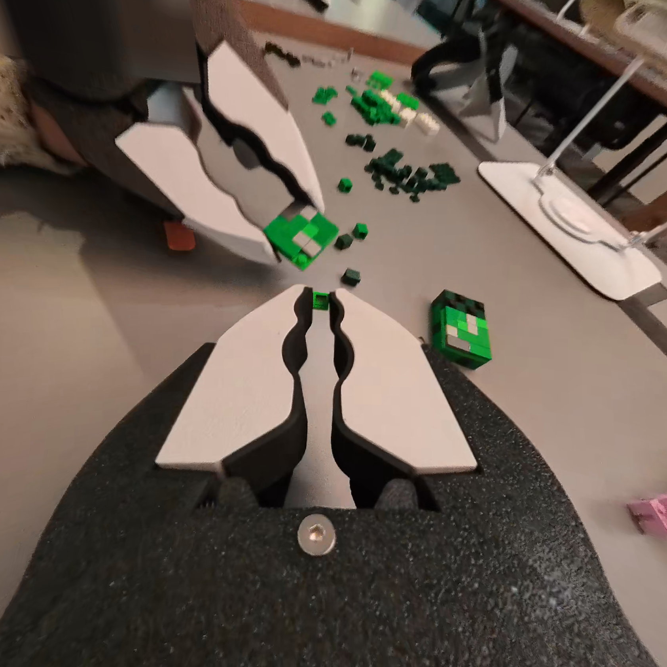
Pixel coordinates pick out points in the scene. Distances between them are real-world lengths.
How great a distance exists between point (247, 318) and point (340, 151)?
0.928 feet

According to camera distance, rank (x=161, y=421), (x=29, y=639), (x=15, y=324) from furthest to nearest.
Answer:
(x=15, y=324)
(x=161, y=421)
(x=29, y=639)

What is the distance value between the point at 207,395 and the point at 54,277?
0.145 metres

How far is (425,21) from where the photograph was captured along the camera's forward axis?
3611 millimetres

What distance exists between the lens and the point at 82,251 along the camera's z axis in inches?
6.64

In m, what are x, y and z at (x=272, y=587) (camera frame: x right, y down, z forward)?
(-0.009, 0.035, 0.046)

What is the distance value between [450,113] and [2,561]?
0.637 m

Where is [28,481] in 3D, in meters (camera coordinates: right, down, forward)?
(-0.114, 0.054, 0.117)

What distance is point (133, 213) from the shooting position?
0.192m

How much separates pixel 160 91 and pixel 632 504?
35.0cm

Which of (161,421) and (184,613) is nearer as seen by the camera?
(184,613)

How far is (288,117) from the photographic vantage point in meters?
0.161

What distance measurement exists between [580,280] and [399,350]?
34.8 centimetres

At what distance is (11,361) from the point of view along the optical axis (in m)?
0.133

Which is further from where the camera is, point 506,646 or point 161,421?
point 161,421

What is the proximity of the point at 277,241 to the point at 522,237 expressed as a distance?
29.7 centimetres

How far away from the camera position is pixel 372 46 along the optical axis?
490mm

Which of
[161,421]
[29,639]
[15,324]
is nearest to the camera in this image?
[29,639]

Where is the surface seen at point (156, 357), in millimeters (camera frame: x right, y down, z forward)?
(-88, 11, 155)

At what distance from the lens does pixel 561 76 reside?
4.568 feet

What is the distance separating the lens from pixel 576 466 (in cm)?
21.2

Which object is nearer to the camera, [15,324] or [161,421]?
[161,421]

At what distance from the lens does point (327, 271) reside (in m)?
0.225
